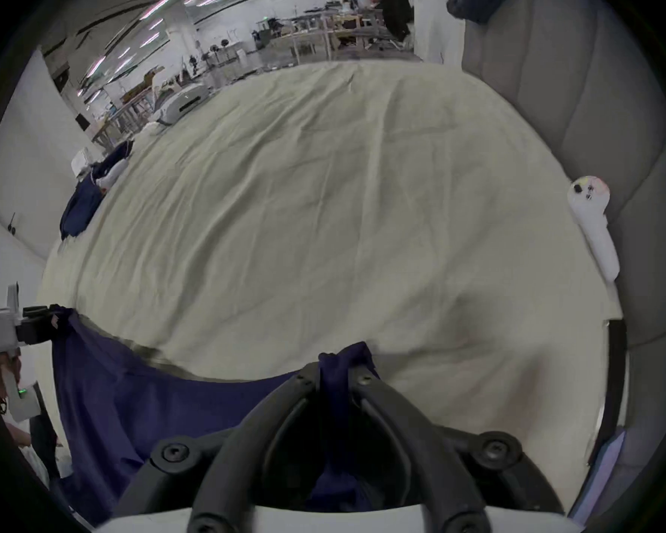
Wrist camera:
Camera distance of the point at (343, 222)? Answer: 159 mm
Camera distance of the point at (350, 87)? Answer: 292 mm
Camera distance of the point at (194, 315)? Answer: 142 mm
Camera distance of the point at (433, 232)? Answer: 146 mm
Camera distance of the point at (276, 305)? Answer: 137 mm
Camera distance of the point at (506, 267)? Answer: 126 mm
